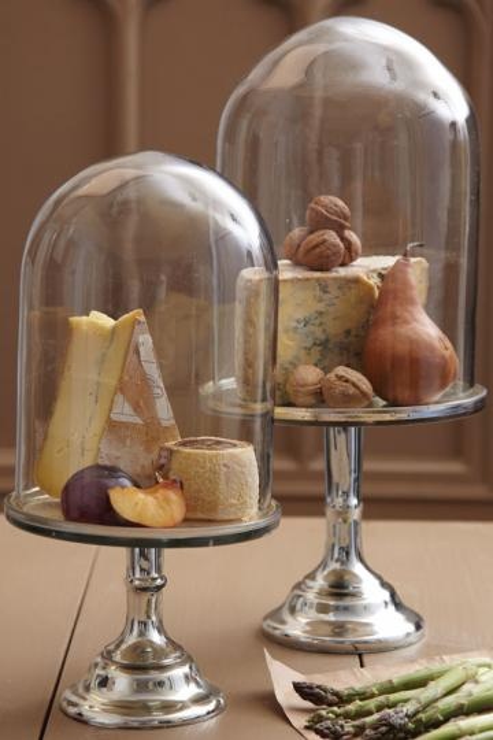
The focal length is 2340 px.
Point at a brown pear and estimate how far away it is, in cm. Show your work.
Location: (406, 344)
Endpoints: (393, 265), (416, 403)
Apparent span = √((416 − 393)² + (403 − 265)²) = 140 px
Physical span ≈ 10.6 cm
Depth = focal length × physical span / apparent span = 2340 × 10.6 / 140 = 177.2 cm
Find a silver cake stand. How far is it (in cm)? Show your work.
Location: (343, 566)
Endpoints: (329, 651), (381, 404)
Apparent span = √((381 − 329)² + (651 − 404)²) = 252 px
Physical span ≈ 19.7 cm
Depth = focal length × physical span / apparent span = 2340 × 19.7 / 252 = 182.9 cm
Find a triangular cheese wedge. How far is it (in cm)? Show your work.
Location: (107, 403)
Endpoints: (59, 495), (132, 311)
Apparent span = √((132 − 59)² + (495 − 311)²) = 198 px
Physical span ≈ 13.3 cm
Depth = focal length × physical span / apparent span = 2340 × 13.3 / 198 = 157.2 cm
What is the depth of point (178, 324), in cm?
161.4
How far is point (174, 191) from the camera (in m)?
1.628
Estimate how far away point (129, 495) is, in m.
1.511
